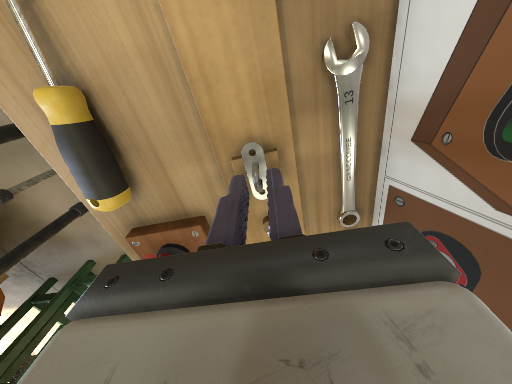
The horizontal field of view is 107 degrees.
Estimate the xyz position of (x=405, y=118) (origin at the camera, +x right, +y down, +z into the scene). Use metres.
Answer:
(0.107, -0.053, 0.137)

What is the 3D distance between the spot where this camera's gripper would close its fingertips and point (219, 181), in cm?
5.2

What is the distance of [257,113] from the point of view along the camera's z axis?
0.150m

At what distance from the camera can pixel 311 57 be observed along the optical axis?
5.32 inches

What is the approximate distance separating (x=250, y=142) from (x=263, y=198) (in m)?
0.054

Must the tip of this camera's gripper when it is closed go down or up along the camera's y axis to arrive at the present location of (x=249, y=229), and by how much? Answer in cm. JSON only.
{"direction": "down", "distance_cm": 5.0}

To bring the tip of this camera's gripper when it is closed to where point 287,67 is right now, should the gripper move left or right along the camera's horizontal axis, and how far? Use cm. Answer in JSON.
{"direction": "right", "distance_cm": 2.2}

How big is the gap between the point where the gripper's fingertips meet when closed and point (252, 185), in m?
0.018

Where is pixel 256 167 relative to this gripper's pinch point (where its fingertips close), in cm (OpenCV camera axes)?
(-0.1, -1.2, -0.3)

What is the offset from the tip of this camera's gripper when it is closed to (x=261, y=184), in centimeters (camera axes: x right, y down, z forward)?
(0.3, 0.1, 0.7)

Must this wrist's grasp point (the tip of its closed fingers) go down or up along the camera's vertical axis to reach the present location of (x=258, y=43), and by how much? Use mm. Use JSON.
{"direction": "up", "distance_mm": 91}

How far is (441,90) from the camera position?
0.112 metres

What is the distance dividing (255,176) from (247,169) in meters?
0.020

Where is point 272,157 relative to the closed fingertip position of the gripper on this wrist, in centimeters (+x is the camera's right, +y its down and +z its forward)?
(1.3, -2.1, 0.8)

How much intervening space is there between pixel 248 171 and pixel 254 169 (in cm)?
1.7

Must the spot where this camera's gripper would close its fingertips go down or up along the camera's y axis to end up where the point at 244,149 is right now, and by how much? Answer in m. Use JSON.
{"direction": "up", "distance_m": 0.026}

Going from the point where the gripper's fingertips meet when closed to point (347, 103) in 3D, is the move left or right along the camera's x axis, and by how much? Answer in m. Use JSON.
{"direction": "right", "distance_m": 0.068}

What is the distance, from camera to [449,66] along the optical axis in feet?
0.345

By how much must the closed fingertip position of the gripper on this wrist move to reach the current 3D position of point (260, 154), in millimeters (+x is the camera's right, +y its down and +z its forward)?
(2, -23, 2)

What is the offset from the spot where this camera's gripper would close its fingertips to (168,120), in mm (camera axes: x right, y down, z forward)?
(-74, -52, 6)
